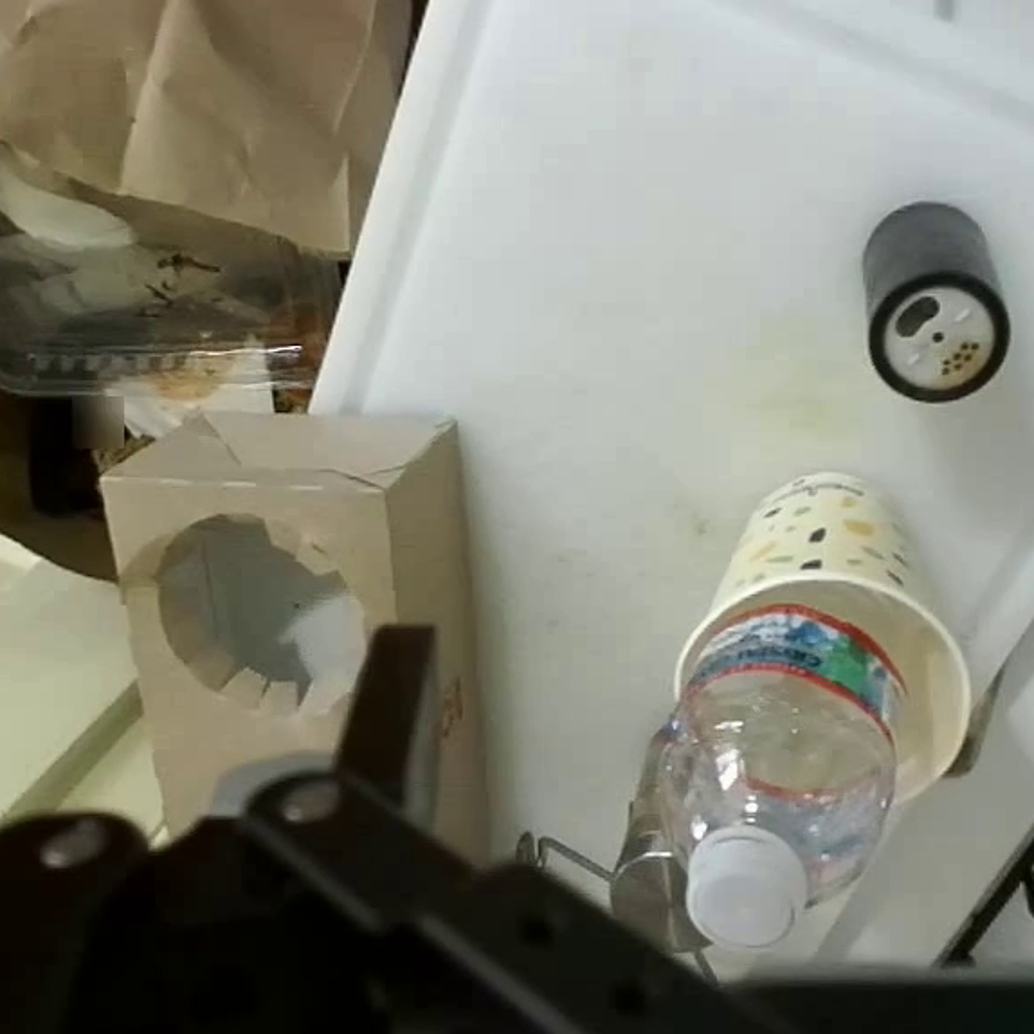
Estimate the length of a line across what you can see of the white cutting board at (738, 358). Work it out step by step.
True size ≈ 35.9 cm
Endpoints: (522, 829), (901, 7)
Size in the image = √((901 - 522)² + (829 - 7)²) = 905 px
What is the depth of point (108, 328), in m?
0.782
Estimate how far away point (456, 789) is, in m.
0.526
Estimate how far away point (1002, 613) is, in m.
0.497
